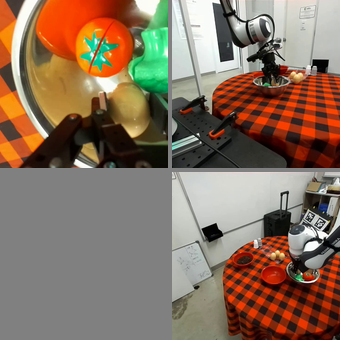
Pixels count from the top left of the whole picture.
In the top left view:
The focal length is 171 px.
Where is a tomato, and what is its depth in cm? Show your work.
Location: (104, 47)
Edge pixels: (104, 18), (104, 77)
Size in pixels = 77 - 18 = 59 px
Real size: about 5.6 cm
Distance = focal length * real size / size in pixels = 171 * 5.6 / 59 = 16.2 cm
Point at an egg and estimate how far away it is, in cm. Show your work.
Location: (130, 109)
Edge pixels: (112, 91), (148, 124)
Size in pixels = sqrt((148 - 112)^2 + (124 - 91)^2) = 49 px
Real size: about 4.2 cm
Distance = focal length * real size / size in pixels = 171 * 4.2 / 49 = 14.7 cm
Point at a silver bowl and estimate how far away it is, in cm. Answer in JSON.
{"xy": [15, 53], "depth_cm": 14.6}
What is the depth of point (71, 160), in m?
0.108
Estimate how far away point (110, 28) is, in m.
0.154
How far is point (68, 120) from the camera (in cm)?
11.6
